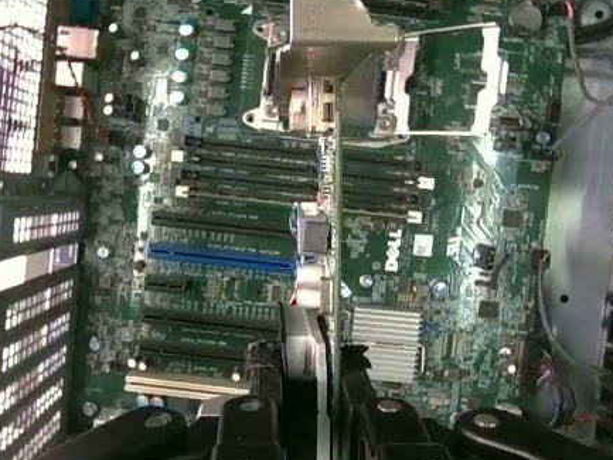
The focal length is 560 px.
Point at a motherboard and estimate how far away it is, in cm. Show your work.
Location: (197, 259)
Endpoints: (68, 164), (546, 198)
Apparent span = sqrt((546 - 68)^2 + (198 - 164)^2) = 479 px
Real span: about 29.2 cm
Depth = focal length * real span / apparent span = 560 * 29.2 / 479 = 34.1 cm
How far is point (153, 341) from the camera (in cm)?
34.4
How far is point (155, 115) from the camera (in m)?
0.342
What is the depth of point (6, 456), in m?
0.266
